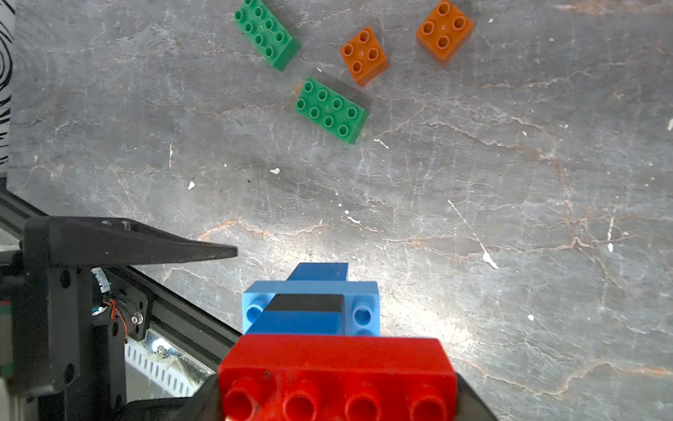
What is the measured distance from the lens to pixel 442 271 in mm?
285

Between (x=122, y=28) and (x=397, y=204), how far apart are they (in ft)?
1.281

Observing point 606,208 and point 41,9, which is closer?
point 606,208

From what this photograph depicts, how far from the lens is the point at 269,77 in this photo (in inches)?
12.65

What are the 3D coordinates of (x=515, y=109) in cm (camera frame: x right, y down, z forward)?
(14.4, -7.6, 25.2)

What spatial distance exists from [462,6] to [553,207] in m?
0.170

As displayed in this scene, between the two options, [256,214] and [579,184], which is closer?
[579,184]

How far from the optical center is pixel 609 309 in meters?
0.246

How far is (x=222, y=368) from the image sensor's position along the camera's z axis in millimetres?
85

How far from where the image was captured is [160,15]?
359 millimetres

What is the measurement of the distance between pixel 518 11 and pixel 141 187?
439mm

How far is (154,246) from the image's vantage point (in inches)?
5.95

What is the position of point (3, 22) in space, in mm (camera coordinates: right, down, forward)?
(-517, -272, 478)

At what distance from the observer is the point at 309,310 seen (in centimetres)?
12.5

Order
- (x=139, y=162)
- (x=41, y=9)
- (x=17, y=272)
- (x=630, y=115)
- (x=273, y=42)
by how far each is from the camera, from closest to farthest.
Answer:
(x=17, y=272) → (x=630, y=115) → (x=273, y=42) → (x=139, y=162) → (x=41, y=9)

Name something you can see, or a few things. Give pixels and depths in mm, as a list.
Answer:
- red brick (334, 367): 82 mm

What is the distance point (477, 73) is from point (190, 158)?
0.314 metres

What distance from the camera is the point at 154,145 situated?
38.4 cm
